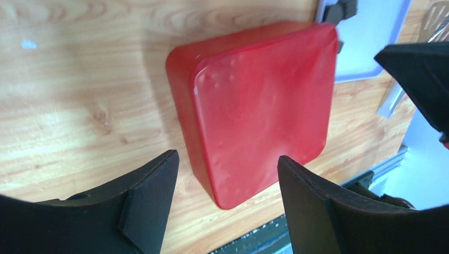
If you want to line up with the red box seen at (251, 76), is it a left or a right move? Aligning the TCP with the red box seen at (251, 76) requires a shift to the right.
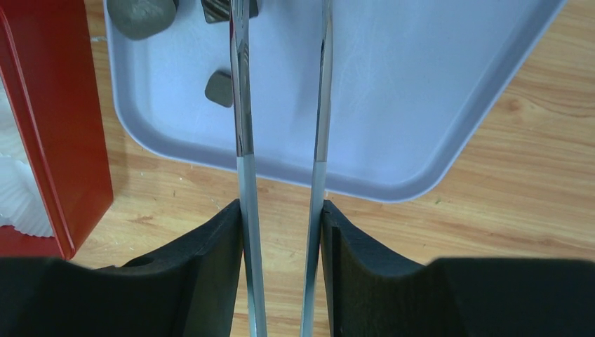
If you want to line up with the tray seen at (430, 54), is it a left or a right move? Aligning the TCP with the tray seen at (430, 54) requires a shift to the right.
